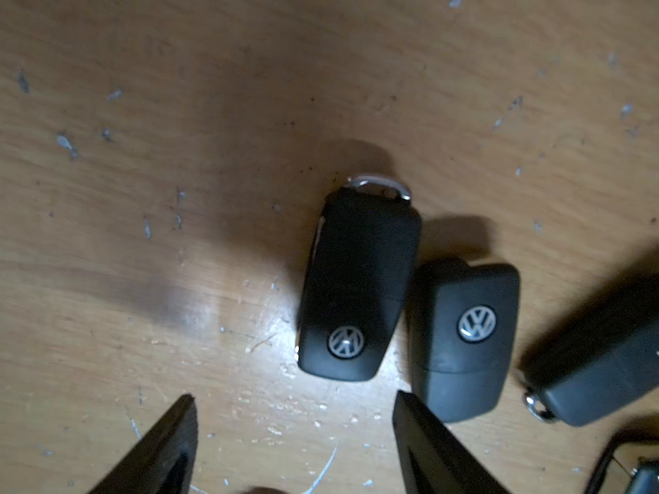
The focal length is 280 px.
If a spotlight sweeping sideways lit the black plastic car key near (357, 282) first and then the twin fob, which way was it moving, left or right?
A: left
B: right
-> B: right
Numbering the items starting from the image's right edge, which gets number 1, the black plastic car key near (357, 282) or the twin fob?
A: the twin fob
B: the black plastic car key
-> A: the twin fob
